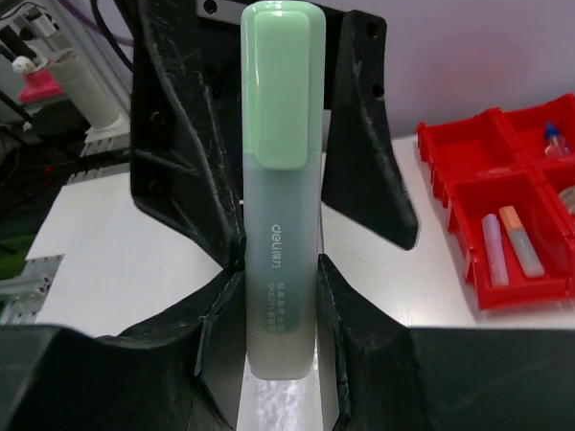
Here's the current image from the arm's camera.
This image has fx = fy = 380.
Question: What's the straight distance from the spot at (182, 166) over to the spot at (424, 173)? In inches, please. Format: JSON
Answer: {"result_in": 23}

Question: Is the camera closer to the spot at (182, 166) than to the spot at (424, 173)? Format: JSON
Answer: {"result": true}

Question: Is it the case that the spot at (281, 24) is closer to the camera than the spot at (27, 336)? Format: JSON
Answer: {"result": false}

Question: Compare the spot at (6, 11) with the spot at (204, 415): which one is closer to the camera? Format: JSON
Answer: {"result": "spot at (204, 415)"}

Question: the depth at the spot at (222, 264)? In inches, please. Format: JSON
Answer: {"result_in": 5}

